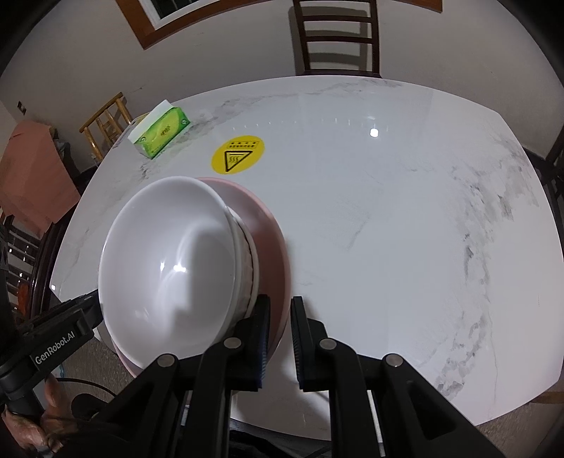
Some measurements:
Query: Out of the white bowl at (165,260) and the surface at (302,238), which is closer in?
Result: the white bowl at (165,260)
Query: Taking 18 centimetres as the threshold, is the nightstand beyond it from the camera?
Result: This image doesn't seem to have a nightstand in it.
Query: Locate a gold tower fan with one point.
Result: This image doesn't seem to have a gold tower fan in it.
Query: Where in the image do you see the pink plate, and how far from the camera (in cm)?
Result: (271,240), 13 centimetres
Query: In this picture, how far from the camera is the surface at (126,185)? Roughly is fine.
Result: 41 centimetres
